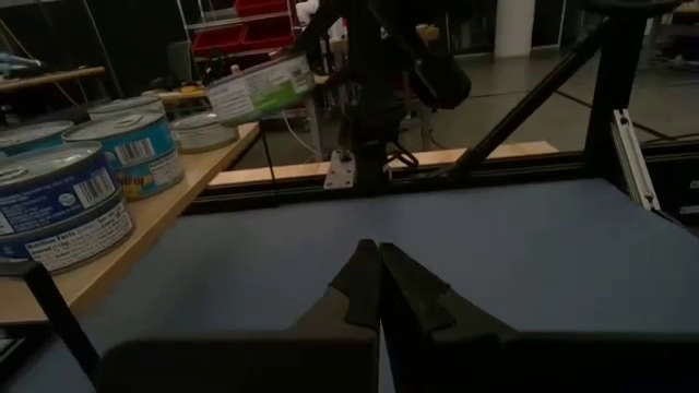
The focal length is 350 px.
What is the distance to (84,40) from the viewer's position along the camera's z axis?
12.664 ft

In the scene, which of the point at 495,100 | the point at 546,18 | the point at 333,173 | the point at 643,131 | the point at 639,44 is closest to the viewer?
the point at 639,44

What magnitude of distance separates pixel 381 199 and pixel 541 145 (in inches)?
13.85

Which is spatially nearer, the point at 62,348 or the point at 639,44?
the point at 62,348

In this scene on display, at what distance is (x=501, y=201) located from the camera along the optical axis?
53.0cm

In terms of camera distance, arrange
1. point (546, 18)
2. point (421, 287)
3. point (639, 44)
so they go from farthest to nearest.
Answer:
point (546, 18)
point (639, 44)
point (421, 287)

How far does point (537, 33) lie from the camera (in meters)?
4.942

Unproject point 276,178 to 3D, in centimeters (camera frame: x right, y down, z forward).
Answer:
(-14.4, -4.0, 67.9)

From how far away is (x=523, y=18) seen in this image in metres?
4.664

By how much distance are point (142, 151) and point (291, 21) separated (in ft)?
11.932

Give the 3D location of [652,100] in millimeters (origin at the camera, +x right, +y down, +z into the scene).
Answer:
(2903, -952, 3377)

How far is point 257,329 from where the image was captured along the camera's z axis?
0.363 metres

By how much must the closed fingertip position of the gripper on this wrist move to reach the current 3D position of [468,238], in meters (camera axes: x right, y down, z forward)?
(0.140, 0.032, 0.349)

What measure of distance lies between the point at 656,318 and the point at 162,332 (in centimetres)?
48.2

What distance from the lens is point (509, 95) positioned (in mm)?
3877

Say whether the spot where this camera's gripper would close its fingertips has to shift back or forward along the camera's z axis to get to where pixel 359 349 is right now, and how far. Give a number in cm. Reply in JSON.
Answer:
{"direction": "back", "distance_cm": 7.4}

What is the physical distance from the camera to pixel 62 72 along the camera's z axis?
3.448m

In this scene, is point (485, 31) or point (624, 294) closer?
point (624, 294)

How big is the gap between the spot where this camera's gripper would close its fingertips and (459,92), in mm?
218

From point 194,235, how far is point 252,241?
10.9cm

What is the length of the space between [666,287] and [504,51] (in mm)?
5370

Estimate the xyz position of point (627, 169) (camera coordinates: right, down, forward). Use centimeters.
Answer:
(39.3, -4.2, 49.9)

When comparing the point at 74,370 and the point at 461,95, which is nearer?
the point at 461,95

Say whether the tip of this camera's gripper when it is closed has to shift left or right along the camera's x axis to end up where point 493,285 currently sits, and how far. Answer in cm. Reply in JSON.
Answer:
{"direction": "right", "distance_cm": 14.1}

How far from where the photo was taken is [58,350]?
370 millimetres

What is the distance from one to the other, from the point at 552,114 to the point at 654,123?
2.473ft

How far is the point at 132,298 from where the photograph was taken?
433 mm
